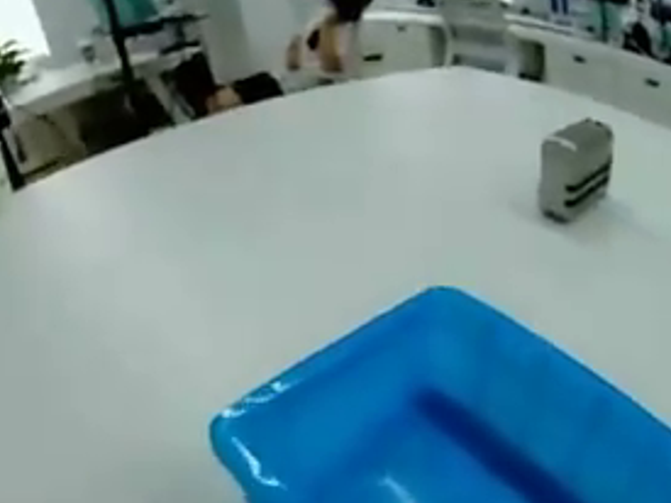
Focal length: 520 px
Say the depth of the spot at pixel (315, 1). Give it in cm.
about 374.6 cm
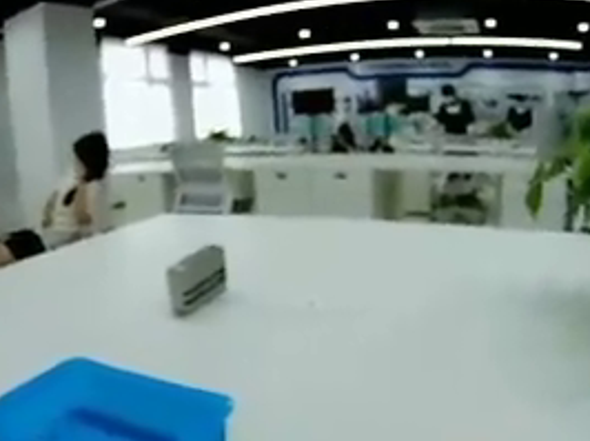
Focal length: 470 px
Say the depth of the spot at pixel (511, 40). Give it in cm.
about 490.1 cm
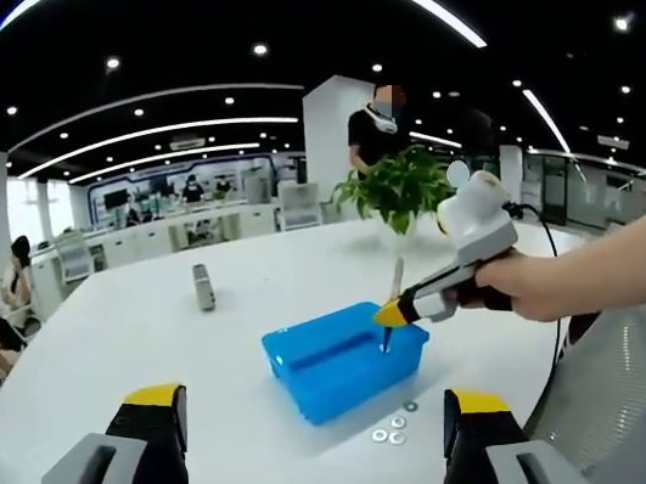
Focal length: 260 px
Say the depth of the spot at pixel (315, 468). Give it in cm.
about 15.6 cm
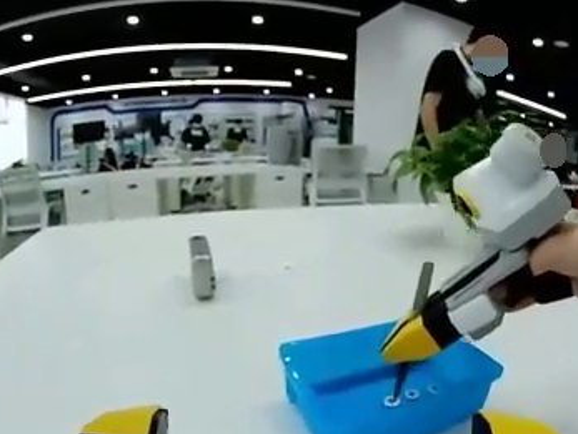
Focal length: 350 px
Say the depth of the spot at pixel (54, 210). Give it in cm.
about 241.6 cm
